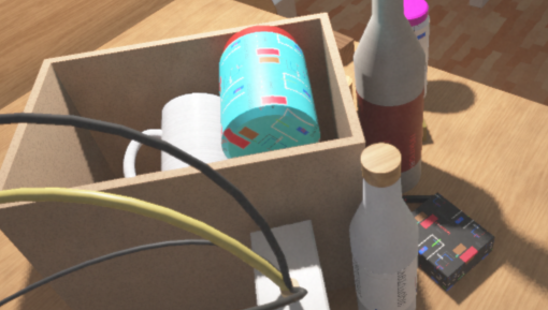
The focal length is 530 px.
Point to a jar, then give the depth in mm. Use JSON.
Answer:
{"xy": [264, 93], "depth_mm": 453}

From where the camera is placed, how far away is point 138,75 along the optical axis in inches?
23.26

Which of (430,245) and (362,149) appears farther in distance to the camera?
(430,245)

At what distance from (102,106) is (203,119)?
16.3cm

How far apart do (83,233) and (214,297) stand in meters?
0.160

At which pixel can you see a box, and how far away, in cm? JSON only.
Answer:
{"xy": [448, 241], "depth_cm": 56.0}

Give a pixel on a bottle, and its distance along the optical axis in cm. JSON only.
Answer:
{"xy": [384, 245], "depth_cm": 43.1}

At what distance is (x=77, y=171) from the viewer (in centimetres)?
59.5

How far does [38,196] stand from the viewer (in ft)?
1.235

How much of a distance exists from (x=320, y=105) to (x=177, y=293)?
265mm

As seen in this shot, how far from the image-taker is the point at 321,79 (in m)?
0.614

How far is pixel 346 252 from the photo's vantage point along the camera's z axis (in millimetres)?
531

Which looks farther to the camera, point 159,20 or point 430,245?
point 159,20

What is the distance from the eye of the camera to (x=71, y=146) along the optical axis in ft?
1.932

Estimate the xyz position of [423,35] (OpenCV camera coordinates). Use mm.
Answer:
(196, -156, 667)

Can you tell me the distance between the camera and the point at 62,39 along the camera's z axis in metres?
0.986

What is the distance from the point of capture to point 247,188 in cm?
44.7

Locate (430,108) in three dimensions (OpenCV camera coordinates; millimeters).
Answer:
(226, -66, 743)

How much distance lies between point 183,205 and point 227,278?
12.2 cm
